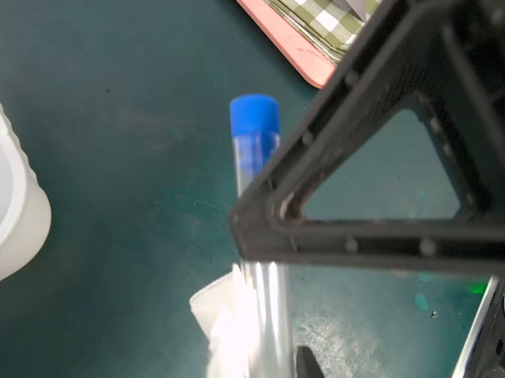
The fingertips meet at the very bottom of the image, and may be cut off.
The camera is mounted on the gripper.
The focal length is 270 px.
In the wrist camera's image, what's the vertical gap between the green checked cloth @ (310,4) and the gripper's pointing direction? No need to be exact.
15 cm up
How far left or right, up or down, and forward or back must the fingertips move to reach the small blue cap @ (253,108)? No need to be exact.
0 cm left, then 8 cm up, then 2 cm forward
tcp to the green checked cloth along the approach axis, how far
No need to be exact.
35 cm
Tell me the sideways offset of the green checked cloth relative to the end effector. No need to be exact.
5 cm right
